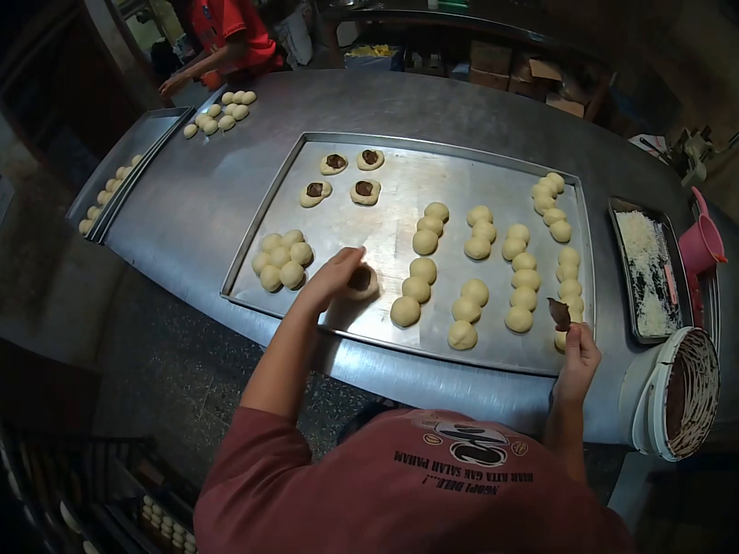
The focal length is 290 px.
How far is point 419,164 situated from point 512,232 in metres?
0.25

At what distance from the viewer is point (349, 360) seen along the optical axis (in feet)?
1.49

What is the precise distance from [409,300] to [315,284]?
15.6cm

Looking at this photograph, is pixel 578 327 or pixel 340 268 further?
pixel 340 268

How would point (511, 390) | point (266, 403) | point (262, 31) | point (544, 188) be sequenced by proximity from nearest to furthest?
1. point (266, 403)
2. point (511, 390)
3. point (544, 188)
4. point (262, 31)

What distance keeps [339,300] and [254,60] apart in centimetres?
112.5

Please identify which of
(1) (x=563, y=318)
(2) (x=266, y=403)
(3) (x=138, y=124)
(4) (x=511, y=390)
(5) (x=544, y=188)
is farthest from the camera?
(3) (x=138, y=124)

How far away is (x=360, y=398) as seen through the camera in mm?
1279

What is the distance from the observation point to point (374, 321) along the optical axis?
0.46 m

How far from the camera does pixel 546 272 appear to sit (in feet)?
1.48

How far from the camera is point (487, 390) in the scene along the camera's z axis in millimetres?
405

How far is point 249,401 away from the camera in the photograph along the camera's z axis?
33.3 cm

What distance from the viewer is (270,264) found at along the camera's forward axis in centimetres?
49.9

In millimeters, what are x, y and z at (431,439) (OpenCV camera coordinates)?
(56, 154, 232)

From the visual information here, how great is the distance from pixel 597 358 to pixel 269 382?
41.1cm

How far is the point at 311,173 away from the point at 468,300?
0.43 meters

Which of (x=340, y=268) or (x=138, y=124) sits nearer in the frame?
(x=340, y=268)

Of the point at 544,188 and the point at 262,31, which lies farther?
the point at 262,31

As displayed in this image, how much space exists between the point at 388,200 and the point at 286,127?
0.42 m

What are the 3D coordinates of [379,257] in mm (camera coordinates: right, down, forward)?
(18, -35, 512)

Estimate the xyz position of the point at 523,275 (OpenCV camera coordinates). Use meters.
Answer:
(0.265, -0.001, 0.439)

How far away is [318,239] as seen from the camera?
1.764 feet

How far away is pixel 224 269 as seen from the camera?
1.869ft
